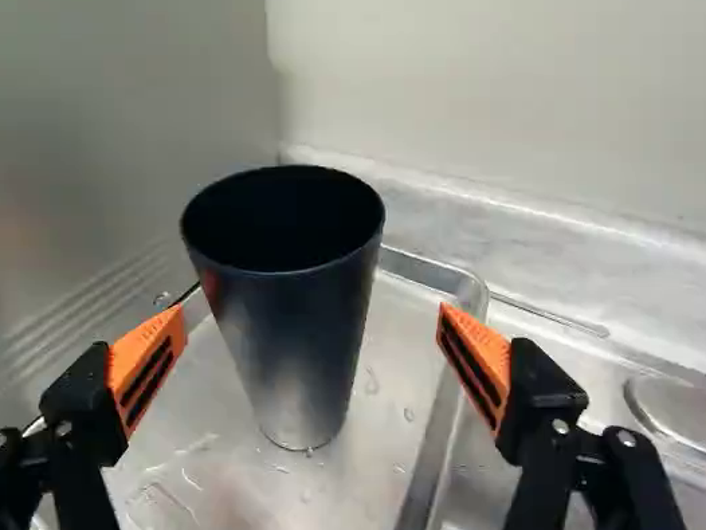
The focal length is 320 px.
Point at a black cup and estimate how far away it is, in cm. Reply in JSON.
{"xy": [294, 320], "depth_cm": 12.8}
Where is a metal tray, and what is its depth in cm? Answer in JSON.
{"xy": [197, 474], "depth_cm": 20.2}
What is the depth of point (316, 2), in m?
0.302
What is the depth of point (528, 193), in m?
0.295
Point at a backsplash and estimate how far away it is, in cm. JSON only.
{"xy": [513, 208], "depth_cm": 28.9}
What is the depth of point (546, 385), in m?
0.098
